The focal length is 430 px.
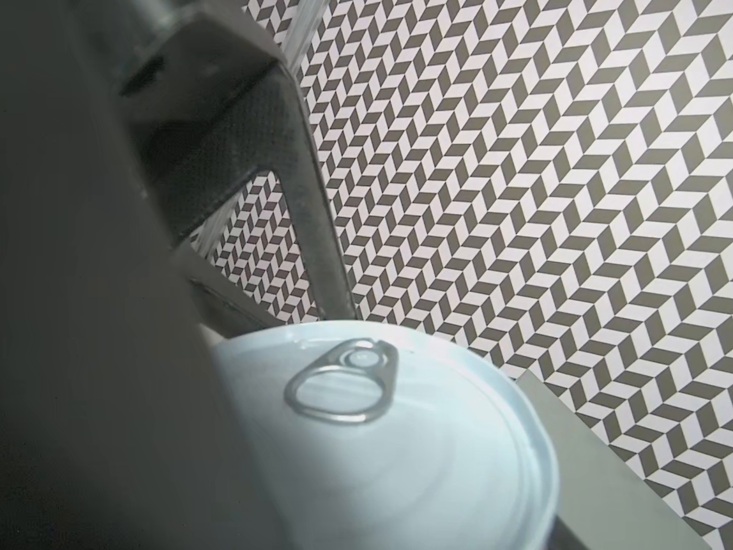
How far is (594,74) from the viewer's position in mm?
544

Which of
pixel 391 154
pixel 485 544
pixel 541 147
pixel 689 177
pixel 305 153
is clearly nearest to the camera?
pixel 485 544

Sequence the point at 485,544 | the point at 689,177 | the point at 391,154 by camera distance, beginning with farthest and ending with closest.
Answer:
1. the point at 391,154
2. the point at 689,177
3. the point at 485,544

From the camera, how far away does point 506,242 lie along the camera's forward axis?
604mm

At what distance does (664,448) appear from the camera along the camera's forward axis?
0.543 metres

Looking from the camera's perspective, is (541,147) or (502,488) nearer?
(502,488)

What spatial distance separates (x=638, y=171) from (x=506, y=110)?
0.165 m

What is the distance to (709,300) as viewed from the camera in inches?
20.10

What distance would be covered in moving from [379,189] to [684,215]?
369 millimetres

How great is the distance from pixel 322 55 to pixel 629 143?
462mm

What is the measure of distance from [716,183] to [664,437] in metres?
0.268

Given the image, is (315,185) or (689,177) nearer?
(315,185)

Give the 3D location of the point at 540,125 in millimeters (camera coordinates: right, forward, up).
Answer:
(214, 575, 179)

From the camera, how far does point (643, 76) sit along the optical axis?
20.65 inches

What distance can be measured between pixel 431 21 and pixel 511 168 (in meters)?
0.235

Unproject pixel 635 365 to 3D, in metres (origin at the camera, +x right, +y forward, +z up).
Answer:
(0.304, 0.547, -0.097)

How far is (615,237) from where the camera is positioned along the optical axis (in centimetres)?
54.7

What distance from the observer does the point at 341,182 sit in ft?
2.361

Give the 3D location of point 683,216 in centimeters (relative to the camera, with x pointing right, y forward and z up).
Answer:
(33.7, 51.7, 6.1)

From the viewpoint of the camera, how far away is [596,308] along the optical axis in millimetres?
561

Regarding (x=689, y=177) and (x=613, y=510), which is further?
(x=689, y=177)

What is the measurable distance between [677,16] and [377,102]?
35.7 cm

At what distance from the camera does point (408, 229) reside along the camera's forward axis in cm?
66.9
